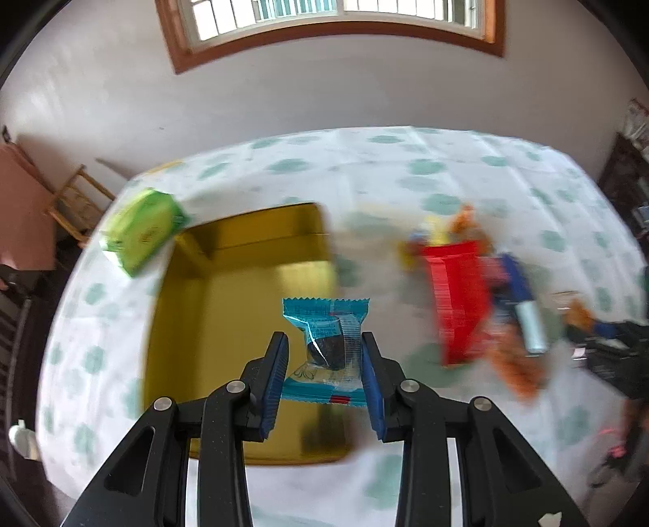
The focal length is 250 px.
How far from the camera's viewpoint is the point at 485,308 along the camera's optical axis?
0.630ft

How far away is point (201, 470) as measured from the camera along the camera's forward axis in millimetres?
40

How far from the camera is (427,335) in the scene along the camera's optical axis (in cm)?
21.1

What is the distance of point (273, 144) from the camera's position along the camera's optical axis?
0.453 meters

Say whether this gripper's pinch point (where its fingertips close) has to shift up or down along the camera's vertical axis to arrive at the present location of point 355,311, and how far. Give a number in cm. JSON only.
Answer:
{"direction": "up", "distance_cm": 1.8}

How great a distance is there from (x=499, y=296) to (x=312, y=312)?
219 mm

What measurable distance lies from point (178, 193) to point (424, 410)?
0.490 meters

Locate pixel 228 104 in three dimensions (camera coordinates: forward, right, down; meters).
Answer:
(0.889, -0.435, -0.783)

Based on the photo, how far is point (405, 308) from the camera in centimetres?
22.9

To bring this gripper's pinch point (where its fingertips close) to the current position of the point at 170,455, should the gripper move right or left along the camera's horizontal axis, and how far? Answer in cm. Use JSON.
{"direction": "left", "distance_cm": 4.2}

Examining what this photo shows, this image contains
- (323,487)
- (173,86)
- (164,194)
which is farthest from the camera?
(173,86)

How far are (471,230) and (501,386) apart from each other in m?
0.168

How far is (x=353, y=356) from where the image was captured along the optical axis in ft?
0.343

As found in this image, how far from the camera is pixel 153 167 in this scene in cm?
108.5

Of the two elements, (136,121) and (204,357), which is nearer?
(204,357)

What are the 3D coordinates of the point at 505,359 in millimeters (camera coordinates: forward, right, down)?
(164, 156, 73)

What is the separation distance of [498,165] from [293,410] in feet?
1.707

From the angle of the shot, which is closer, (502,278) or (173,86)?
(502,278)

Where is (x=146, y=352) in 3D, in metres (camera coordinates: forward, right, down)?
(0.167, -0.151, 0.066)

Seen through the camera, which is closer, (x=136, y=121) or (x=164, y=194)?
(x=164, y=194)

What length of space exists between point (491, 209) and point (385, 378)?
33.6cm

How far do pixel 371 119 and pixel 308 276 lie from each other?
105.3 centimetres

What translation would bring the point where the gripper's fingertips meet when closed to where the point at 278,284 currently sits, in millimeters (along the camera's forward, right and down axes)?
(127, -47, -25)

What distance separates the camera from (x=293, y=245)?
28.3cm

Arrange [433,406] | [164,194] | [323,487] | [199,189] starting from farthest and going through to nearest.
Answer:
[199,189] → [164,194] → [323,487] → [433,406]

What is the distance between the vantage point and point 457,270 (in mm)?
202

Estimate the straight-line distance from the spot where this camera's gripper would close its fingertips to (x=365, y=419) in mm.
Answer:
100
